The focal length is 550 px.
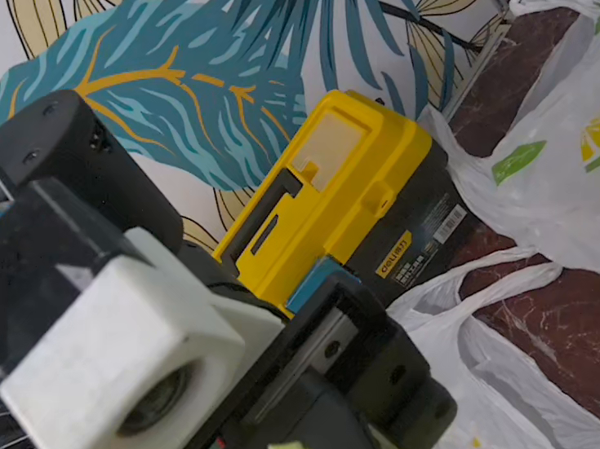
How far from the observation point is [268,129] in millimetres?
733

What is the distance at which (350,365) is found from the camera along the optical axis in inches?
6.73

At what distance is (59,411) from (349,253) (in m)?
0.47

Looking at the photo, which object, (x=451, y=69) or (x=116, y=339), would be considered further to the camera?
(x=451, y=69)

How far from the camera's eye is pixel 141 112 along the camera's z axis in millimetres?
660

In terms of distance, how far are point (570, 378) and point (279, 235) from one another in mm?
300

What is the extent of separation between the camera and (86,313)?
0.09 meters

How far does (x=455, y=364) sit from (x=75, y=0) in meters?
0.53

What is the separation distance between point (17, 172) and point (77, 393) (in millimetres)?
110

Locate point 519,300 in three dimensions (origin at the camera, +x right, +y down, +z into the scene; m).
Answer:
(0.218, 0.071, 0.538)

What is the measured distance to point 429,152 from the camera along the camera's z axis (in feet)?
1.77

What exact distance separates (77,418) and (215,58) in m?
0.64

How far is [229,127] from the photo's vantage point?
2.333ft

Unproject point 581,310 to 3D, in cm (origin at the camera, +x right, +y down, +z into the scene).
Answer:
(25.3, 7.3, 48.7)

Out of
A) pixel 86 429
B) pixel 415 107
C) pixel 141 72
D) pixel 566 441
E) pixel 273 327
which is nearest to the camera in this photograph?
pixel 86 429

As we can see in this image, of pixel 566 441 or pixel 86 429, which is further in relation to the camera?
pixel 566 441

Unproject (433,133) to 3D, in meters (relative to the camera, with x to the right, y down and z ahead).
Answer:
(0.145, -0.090, 0.599)

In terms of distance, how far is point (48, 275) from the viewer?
0.09 metres

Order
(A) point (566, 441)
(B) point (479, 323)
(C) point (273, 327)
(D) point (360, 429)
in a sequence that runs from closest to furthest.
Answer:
1. (D) point (360, 429)
2. (C) point (273, 327)
3. (A) point (566, 441)
4. (B) point (479, 323)

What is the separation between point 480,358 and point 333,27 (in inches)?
17.17

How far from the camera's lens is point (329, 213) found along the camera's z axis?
54.1 centimetres

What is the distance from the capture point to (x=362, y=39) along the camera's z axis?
757 mm

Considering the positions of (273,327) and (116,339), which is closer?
(116,339)
